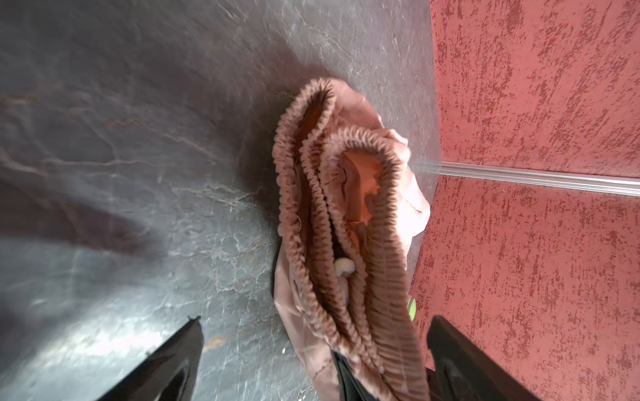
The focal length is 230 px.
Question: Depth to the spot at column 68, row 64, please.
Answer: Around 0.076 m.

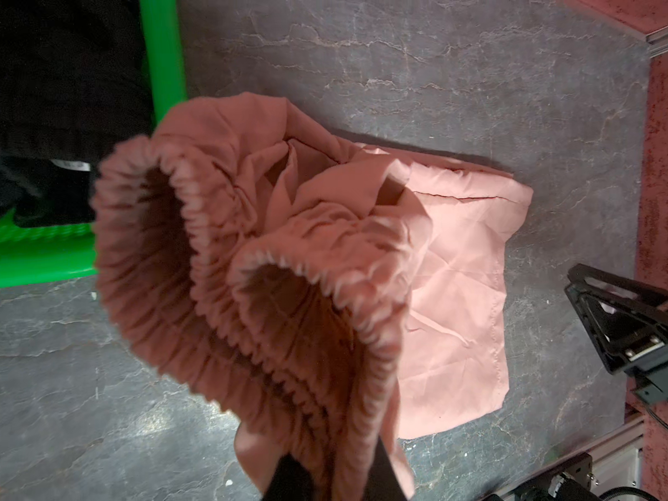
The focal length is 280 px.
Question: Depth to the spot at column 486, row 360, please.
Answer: Around 0.406 m.

